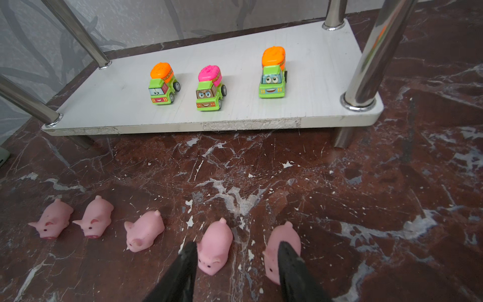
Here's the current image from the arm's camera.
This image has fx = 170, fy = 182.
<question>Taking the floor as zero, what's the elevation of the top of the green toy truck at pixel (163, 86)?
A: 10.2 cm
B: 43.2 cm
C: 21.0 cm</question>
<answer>A</answer>
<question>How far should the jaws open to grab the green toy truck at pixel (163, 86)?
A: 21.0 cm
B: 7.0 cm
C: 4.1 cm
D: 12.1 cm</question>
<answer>C</answer>
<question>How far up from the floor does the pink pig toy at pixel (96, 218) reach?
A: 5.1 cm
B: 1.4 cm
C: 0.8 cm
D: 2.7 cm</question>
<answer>D</answer>
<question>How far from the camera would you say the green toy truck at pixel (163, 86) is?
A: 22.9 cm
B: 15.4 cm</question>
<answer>A</answer>
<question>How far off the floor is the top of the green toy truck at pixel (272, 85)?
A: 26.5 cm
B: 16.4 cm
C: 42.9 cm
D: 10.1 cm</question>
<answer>D</answer>
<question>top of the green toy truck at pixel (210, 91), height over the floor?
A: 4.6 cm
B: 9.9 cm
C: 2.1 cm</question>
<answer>B</answer>
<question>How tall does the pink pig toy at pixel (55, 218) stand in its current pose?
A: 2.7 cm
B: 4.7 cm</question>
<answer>A</answer>
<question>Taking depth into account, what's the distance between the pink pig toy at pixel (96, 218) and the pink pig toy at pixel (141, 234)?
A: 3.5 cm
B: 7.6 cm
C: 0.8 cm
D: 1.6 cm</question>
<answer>B</answer>
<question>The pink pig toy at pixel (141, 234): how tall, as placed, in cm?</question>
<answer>2.6 cm</answer>
